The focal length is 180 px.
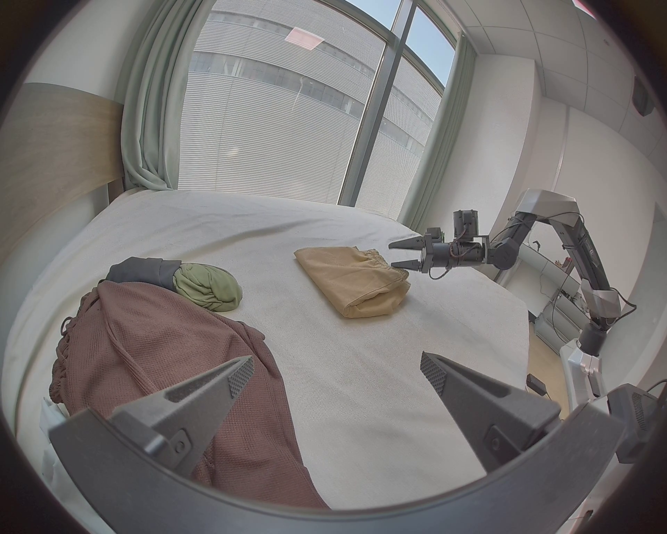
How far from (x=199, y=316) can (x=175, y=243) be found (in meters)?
0.30

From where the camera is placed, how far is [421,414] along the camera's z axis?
0.20m

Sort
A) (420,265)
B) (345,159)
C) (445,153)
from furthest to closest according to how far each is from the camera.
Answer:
(445,153), (345,159), (420,265)

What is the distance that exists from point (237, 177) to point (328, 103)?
863 mm

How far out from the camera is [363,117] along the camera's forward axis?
4.021 ft

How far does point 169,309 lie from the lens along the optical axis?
0.615ft

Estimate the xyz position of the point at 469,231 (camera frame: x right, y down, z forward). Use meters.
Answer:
(0.290, -0.076, 0.323)

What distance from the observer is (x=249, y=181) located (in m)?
1.10

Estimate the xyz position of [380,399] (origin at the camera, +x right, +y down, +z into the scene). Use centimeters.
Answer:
(6.7, 19.0, 21.7)

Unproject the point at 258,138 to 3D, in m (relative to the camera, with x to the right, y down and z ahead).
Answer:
(-0.491, -0.847, 0.973)

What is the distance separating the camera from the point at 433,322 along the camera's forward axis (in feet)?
1.33

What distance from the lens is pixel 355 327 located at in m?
0.33

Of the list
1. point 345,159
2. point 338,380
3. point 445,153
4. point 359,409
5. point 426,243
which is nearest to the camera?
point 359,409

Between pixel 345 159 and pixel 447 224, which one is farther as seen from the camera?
pixel 447 224

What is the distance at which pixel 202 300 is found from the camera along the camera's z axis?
248 mm

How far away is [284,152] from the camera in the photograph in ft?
3.67

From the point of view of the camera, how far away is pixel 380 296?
39.0 centimetres

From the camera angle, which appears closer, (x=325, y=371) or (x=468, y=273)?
(x=325, y=371)

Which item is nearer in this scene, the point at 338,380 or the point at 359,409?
the point at 359,409

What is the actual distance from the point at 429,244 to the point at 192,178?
4.286 ft

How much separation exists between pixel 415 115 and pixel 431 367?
209.7cm

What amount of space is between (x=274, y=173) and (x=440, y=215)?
5.985 ft

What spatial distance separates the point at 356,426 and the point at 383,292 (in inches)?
10.66
